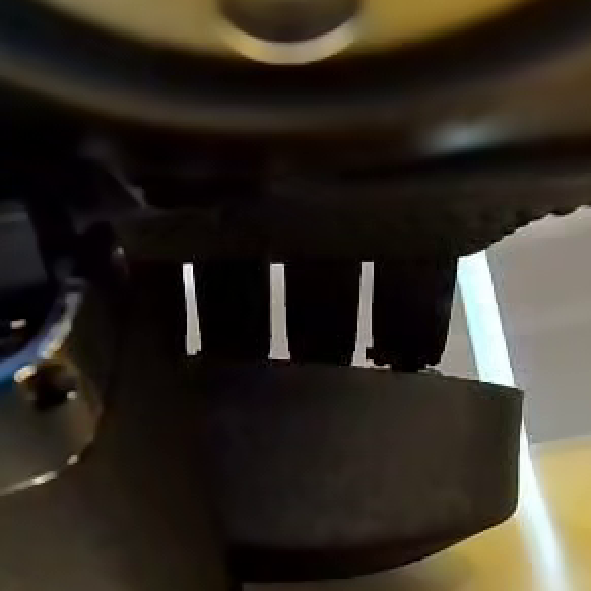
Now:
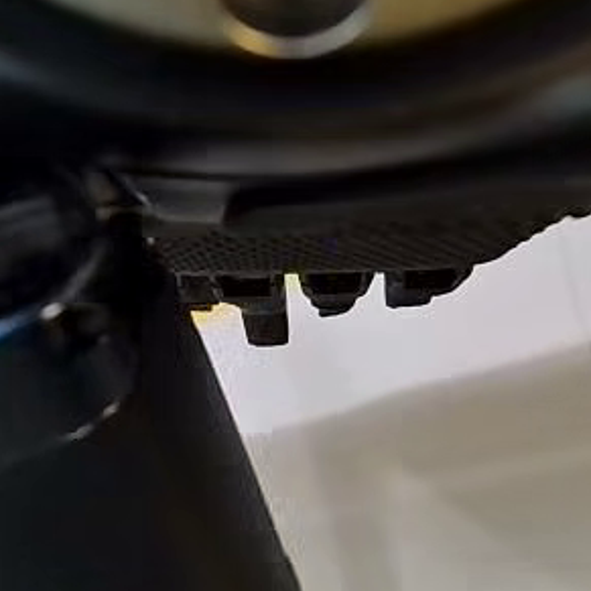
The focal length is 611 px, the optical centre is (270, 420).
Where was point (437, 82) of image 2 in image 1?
on the gripper
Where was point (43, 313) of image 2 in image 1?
moved
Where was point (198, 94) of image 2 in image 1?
on the gripper
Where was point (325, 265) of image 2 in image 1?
on the gripper
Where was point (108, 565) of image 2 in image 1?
on the gripper
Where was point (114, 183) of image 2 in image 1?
on the gripper
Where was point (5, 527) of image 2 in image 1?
on the gripper
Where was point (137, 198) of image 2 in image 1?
on the gripper
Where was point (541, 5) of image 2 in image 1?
on the gripper
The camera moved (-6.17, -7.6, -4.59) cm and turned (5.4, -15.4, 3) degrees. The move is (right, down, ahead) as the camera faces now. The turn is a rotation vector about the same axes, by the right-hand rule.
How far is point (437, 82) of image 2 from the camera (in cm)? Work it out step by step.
In image 1: it moves with the camera, so can't triangulate
Depth by eye ≈ 5.5 cm
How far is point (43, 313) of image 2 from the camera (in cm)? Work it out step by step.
In image 1: it moved, so can't triangulate
Depth by eye ≈ 6.2 cm
